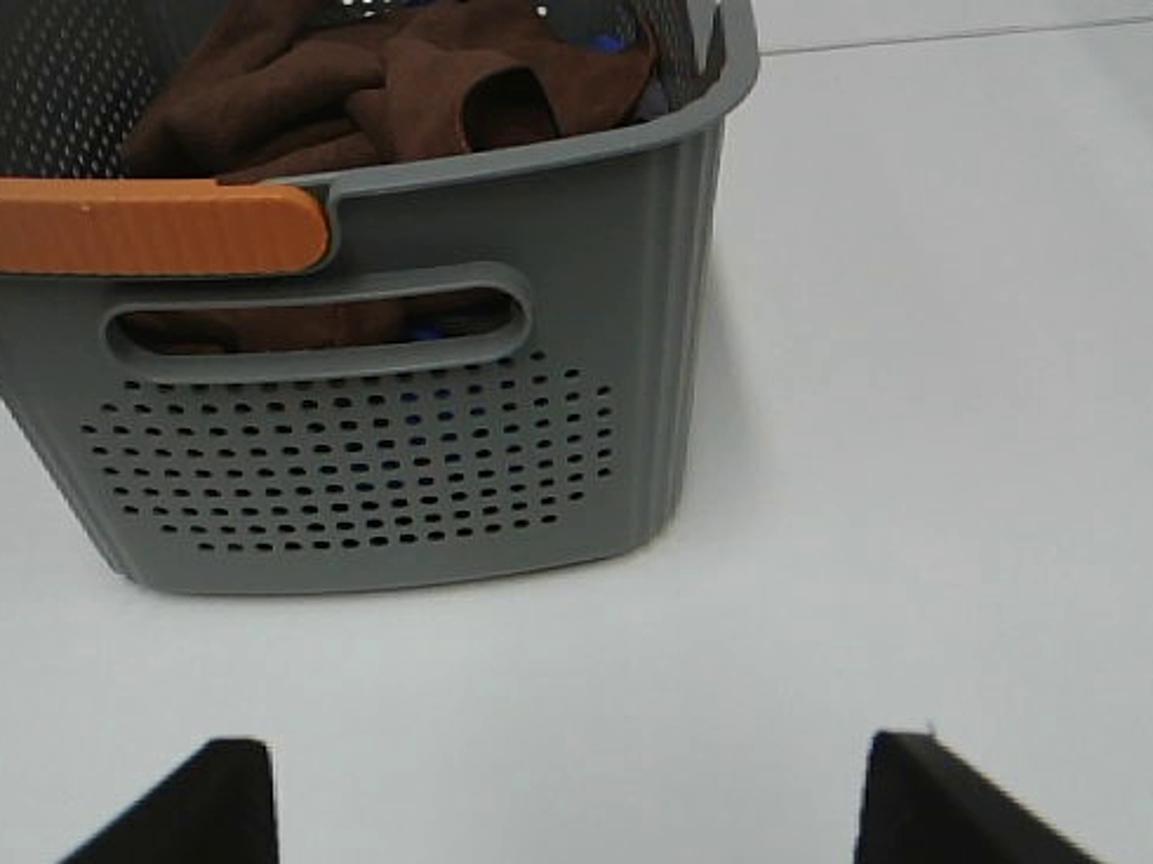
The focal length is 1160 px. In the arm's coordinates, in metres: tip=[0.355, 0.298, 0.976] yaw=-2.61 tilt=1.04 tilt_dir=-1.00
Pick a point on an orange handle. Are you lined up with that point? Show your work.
Orange handle: pixel (74, 227)
Spot straight below the gripper: below the picture
Gap right in the picture ≈ -0.128 m
Gap up in the picture ≈ 0.192 m
Picture right, in the arm's axes = (cos(yaw), sin(yaw)) = (cos(-2.61), sin(-2.61)) = (-0.862, -0.507)
Picture up, in the arm's axes = (-sin(yaw), cos(yaw)) = (0.507, -0.862)
Move = gap right × picture right + gap up × picture up = -0.128 × (-0.862, -0.507) + 0.192 × (0.507, -0.862) = (0.208, -0.101) m
Goal = tip + move = (0.355, 0.298) + (0.208, -0.101) = (0.563, 0.197) m
Distance to move = √(0.208² + (-0.101)²) = 0.231 m
Lined up (within 0.02 m)? 0.231 ≥ 0.02, so no
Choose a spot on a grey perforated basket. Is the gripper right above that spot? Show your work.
Grey perforated basket: pixel (377, 450)
Spot straight below the gripper: below the picture
Gap right in the picture ≈ -0.066 m
Gap up in the picture ≈ 0.201 m
Picture right, in the arm's axes = (cos(yaw), sin(yaw)) = (cos(-2.61), sin(-2.61)) = (-0.862, -0.507)
Picture up, in the arm's axes = (-sin(yaw), cos(yaw)) = (0.507, -0.862)
Move = gap right × picture right + gap up × picture up = -0.066 × (-0.862, -0.507) + 0.201 × (0.507, -0.862) = (0.159, -0.140) m
Goal = tip + move = (0.355, 0.298) + (0.159, -0.140) = (0.514, 0.158) m
Distance to move = √(0.159² + (-0.140)²) = 0.212 m
Lined up (within 0.02 m)? 0.212 ≥ 0.02, so no
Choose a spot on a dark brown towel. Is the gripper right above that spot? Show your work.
Dark brown towel: pixel (394, 92)
Spot straight below the gripper: below the picture
Gap right in the picture ≈ -0.063 m
Gap up in the picture ≈ 0.317 m
Picture right, in the arm's axes = (cos(yaw), sin(yaw)) = (cos(-2.61), sin(-2.61)) = (-0.862, -0.507)
Picture up, in the arm's axes = (-sin(yaw), cos(yaw)) = (0.507, -0.862)
Move = gap right × picture right + gap up × picture up = -0.063 × (-0.862, -0.507) + 0.317 × (0.507, -0.862) = (0.215, -0.241) m
Goal = tip + move = (0.355, 0.298) + (0.215, -0.241) = (0.570, 0.057) m
Distance to move = √(0.215² + (-0.241)²) = 0.323 m
Lined up (within 0.02 m)? 0.323 ≥ 0.02, so no
